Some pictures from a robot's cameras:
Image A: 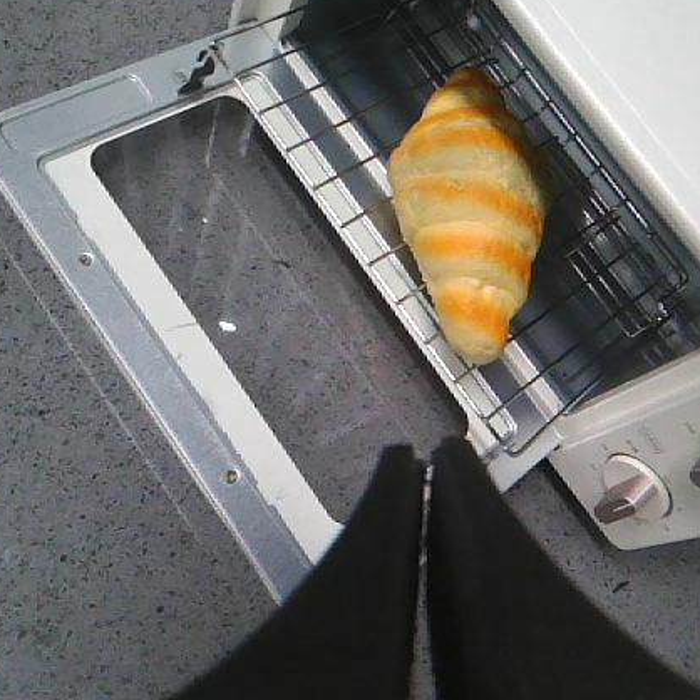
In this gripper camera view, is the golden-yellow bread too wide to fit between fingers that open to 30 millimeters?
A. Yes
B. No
A
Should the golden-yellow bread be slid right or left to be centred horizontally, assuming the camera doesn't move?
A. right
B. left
B
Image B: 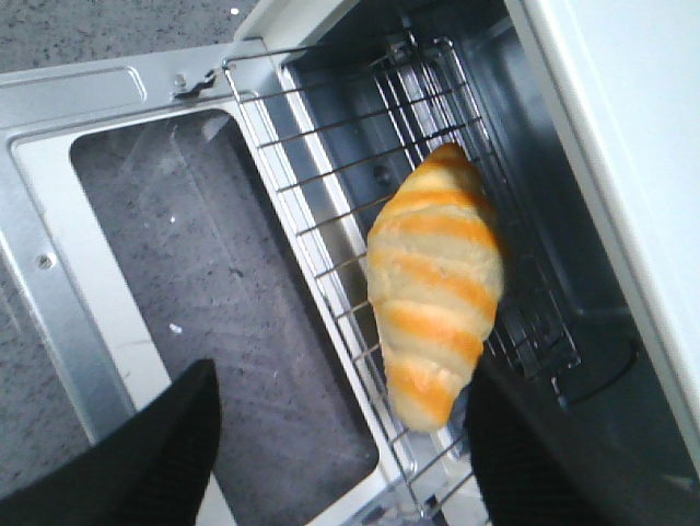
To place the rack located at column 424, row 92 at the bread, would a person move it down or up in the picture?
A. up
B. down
B
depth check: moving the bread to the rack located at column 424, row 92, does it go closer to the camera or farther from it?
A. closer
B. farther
B
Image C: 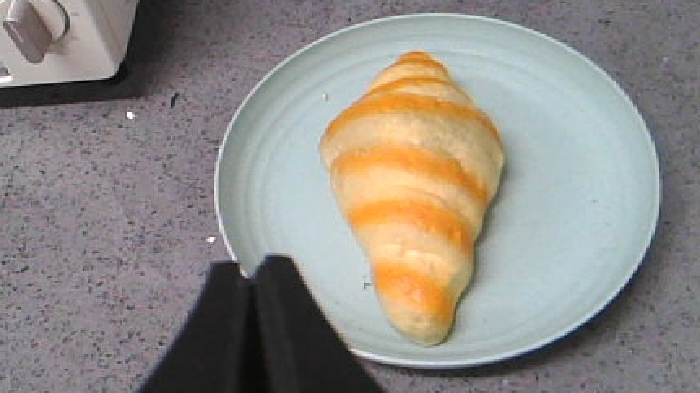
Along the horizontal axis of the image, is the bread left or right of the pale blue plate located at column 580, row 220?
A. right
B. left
B
